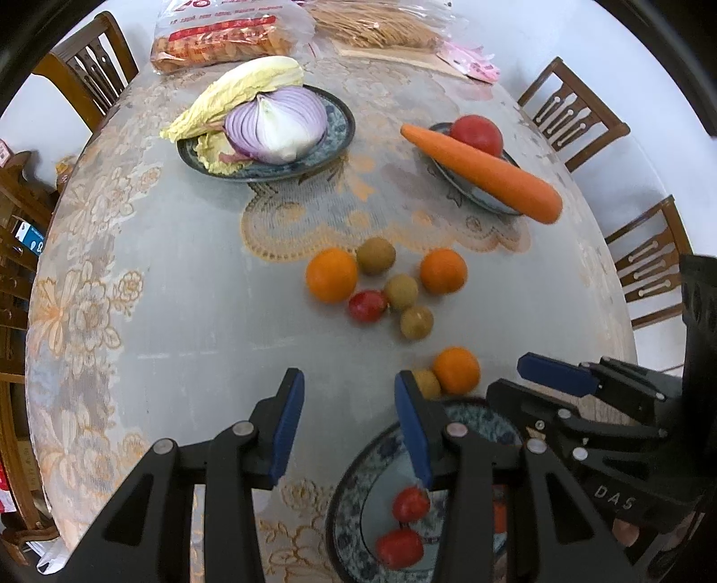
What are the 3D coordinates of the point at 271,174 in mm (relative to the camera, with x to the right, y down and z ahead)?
(-61, -108, 201)

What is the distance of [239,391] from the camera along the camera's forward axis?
0.535 ft

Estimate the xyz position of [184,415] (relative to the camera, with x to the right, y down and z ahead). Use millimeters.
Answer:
(-109, 73, 150)

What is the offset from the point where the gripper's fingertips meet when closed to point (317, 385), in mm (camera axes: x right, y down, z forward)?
(-19, 17, 43)

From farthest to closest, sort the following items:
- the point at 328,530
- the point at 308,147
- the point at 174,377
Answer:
the point at 308,147 → the point at 174,377 → the point at 328,530

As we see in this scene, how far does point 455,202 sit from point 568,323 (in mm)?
189

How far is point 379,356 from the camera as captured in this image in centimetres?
18.7

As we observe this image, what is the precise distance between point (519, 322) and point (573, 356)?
0.100 meters

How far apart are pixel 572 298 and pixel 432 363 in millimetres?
223

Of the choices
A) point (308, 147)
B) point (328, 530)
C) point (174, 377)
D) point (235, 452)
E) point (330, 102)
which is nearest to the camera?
point (235, 452)

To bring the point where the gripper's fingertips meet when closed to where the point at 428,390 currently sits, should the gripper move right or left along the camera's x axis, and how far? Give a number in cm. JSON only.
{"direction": "right", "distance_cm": 5.3}

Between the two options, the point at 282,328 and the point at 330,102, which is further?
the point at 330,102

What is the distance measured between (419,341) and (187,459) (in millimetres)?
169

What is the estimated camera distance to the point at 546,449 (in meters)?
0.058

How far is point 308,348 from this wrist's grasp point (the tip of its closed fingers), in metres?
0.056

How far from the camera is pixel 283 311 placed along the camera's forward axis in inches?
7.26

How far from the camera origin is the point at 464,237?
0.773ft

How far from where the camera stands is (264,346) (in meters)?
0.175

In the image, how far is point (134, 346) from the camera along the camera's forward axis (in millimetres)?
155

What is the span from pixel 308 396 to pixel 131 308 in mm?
150

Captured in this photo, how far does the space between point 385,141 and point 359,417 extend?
26.8 cm

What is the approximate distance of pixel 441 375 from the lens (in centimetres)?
17.0

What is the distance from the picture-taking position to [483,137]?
0.739 ft

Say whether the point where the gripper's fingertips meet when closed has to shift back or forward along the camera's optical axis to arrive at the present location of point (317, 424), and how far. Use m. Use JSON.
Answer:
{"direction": "forward", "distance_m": 0.036}

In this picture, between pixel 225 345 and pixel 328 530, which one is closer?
pixel 328 530

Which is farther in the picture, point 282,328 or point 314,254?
point 314,254

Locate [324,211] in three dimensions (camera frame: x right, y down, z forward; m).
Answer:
(-0.018, -0.078, 0.215)
